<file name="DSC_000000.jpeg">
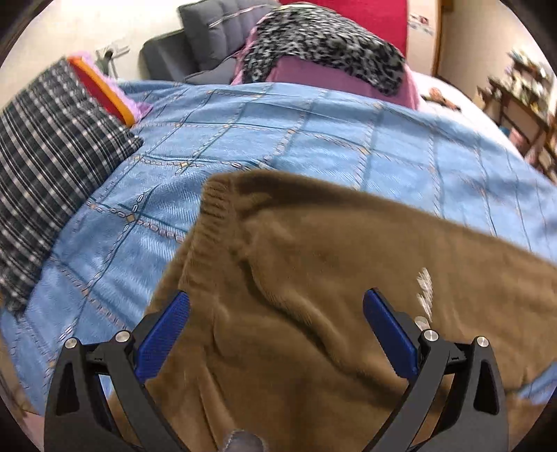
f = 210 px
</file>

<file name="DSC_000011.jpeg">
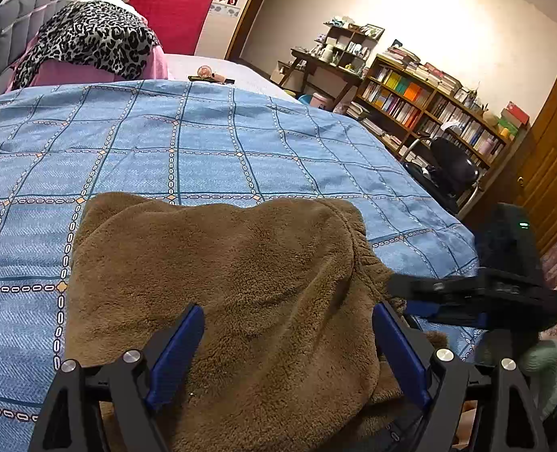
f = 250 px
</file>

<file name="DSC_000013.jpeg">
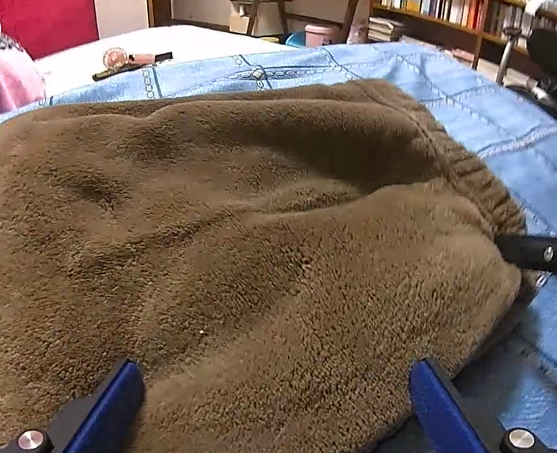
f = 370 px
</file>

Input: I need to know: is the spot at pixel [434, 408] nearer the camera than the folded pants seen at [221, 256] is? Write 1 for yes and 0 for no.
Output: 1
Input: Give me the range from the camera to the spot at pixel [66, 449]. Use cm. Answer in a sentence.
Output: It's roughly 6.1cm from the lens.
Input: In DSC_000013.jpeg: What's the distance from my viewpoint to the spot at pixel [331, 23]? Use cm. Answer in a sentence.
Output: It's about 260.9cm away.
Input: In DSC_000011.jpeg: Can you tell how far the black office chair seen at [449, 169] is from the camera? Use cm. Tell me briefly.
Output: 143.3cm or so.
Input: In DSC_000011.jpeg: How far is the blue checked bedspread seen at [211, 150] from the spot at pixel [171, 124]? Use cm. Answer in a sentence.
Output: My estimate is 12.4cm.
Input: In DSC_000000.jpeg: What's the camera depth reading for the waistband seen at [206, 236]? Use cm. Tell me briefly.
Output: Looks like 19.5cm.
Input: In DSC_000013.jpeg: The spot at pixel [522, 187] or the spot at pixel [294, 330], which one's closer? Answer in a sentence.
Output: The spot at pixel [294, 330] is nearer.
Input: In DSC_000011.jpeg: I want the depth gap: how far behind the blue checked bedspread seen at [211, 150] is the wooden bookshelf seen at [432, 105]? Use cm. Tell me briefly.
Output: Estimated 132.0cm.
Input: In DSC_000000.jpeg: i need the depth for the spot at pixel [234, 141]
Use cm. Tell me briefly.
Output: Roughly 33.8cm from the viewpoint.
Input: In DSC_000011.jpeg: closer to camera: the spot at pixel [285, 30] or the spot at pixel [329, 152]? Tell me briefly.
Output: The spot at pixel [329, 152], I think.
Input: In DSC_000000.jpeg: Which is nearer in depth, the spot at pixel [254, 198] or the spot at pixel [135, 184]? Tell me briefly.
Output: The spot at pixel [254, 198], it seems.
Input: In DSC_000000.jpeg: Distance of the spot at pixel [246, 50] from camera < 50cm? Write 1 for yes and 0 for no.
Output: 0
